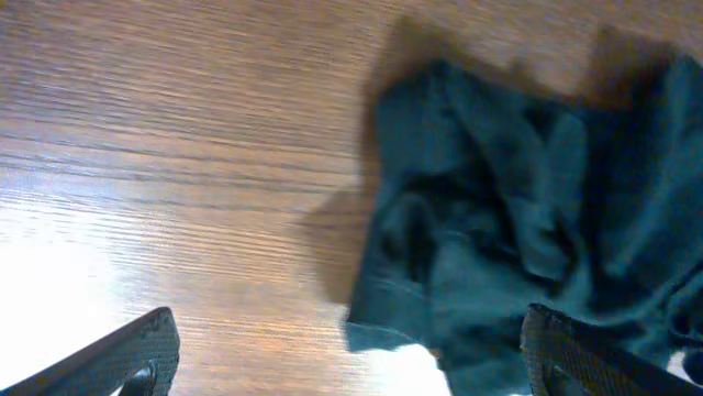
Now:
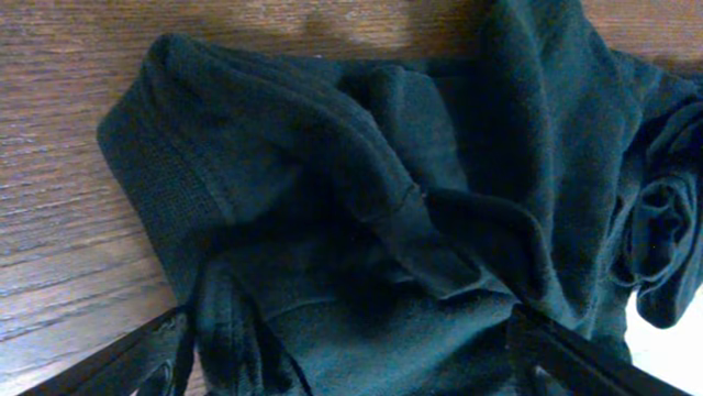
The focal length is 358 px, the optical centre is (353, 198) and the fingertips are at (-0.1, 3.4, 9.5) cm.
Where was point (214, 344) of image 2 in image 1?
[387, 242]
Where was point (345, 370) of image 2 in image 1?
[457, 286]
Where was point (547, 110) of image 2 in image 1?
[664, 173]
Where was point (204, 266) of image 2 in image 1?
[402, 193]
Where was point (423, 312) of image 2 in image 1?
[513, 275]
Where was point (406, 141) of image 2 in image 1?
[550, 162]
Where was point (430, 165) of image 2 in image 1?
[560, 184]
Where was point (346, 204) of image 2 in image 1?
[498, 187]
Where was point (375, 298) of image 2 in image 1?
[487, 251]
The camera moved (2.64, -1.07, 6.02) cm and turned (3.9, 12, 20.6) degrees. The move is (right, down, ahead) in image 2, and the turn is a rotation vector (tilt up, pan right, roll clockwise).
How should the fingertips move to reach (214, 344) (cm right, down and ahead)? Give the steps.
In image 1: (387, 242)
Lens distortion: small
Corrected for the turn = (387, 242) rotated by (-3.9, -12, -20.6) degrees = (331, 265)
Disparity in x = 331 − 214 = 117 px
Pixels from centre = 331 − 353 = -22 px
Depth = (focal length × move right − pixels from centre × move ahead) / disparity = (358 × 2.64 − (-22) × 6.02) / 117 = (945.12 − (-132.44)) / 117 = 1077.56 / 117 = 9.2 cm
Right of the camera = (x − centre x) × depth / focal length = (214 − 353) × 9.2 / 358 = -3.6 cm
Down from the camera = (y − centre y) × depth / focal length = (344 − 198) × 9.2 / 358 = 3.8 cm
Offset = (right, down, depth) − fingertips = (-3.6, 3.8, 9.2) − (-0.1, 3.4, 9.5) = (-3.5, 0.4, -0.3) cm
Would the fingertips close on that exact spot? maybe
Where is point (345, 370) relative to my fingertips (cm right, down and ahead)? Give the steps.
In image 1: (457, 286)
Lens distortion: small
Corrected for the turn = (457, 286) rotated by (-3.9, -12, -20.6) degrees = (409, 279)
Disparity in y = 279 − 370 = -91 px
Pixels from centre = 279 − 198 = 81 px
Depth = (focal length × move down − pixels from centre × move ahead) / disparity = (358 × (-1.07) − 81 × 6.02) / (-91) = (-383.06 − 487.62) / (-91) = -870.68 / (-91) = 9.6 cm
Right of the camera = (x − centre x) × depth / focal length = (345 − 353) × 9.6 / 358 = -0.2 cm
Down from the camera = (y − centre y) × depth / focal length = (370 − 198) × 9.6 / 358 = 4.6 cm
Offset = (right, down, depth) − fingertips = (-0.2, 4.6, 9.6) − (-0.1, 3.4, 9.5) = (-0.1, 1.2, 0.1) cm
Would the fingertips close on that exact spot? maybe
